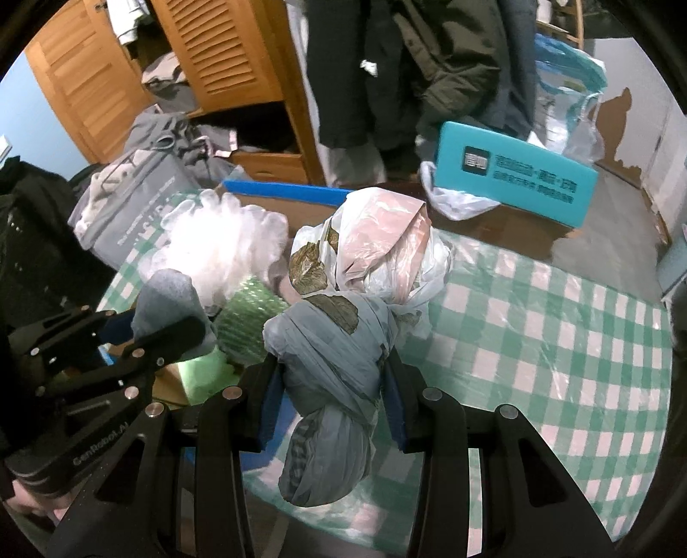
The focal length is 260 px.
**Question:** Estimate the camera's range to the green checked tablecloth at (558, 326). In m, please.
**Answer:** 0.248 m

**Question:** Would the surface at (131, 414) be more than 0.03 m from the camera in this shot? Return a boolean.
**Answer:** True

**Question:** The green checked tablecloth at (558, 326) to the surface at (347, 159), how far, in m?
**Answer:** 0.678 m

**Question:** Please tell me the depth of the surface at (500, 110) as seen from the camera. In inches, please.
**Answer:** 13.5 in

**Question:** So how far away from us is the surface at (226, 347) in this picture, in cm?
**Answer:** 24.6 cm

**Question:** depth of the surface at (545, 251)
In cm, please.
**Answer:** 49.0 cm

